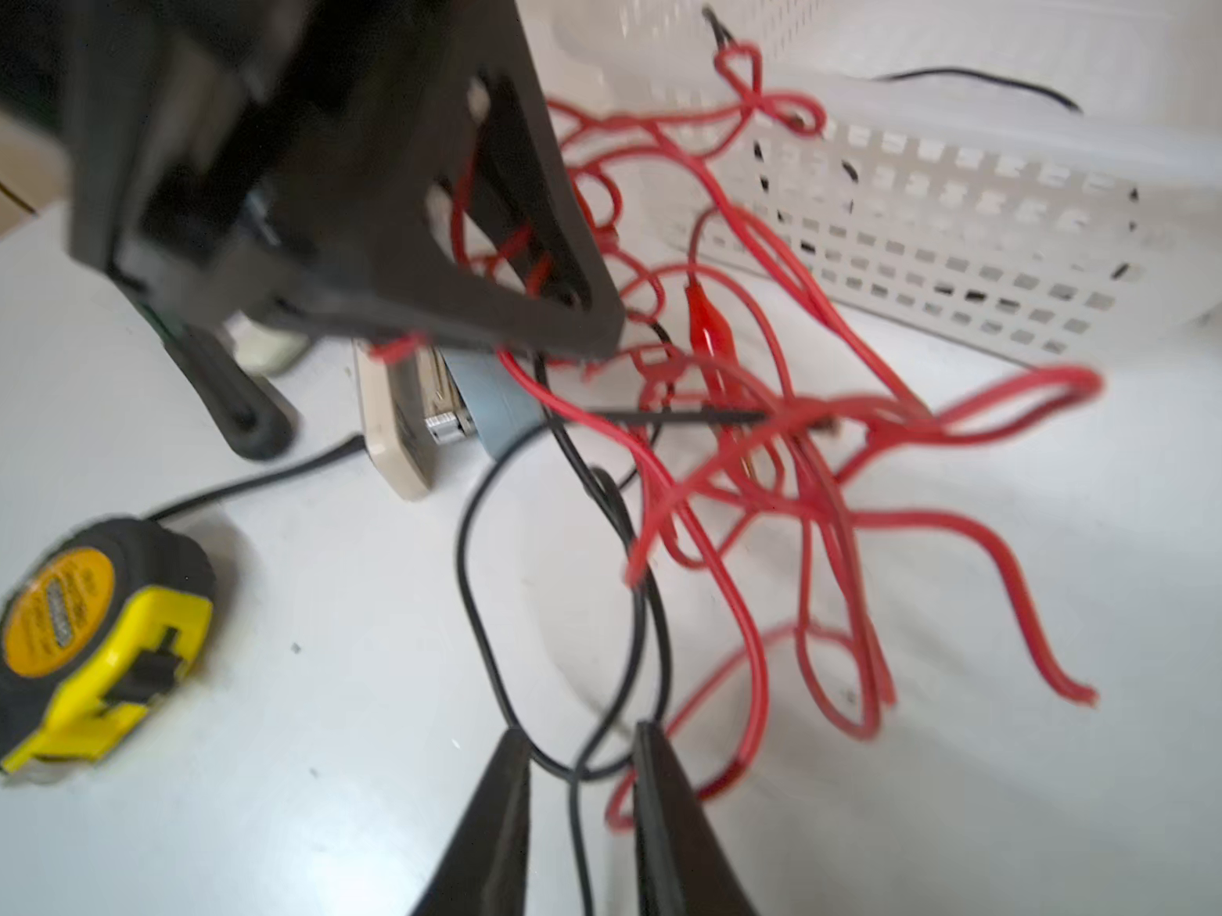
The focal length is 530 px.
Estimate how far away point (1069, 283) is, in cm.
16.8
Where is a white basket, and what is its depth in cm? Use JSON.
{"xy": [1036, 229], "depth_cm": 15.7}
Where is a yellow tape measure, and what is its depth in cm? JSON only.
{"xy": [102, 627], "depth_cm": 17.6}
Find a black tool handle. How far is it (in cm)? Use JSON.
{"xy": [253, 425], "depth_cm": 24.9}
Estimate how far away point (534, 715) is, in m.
0.177
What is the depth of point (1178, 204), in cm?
13.3
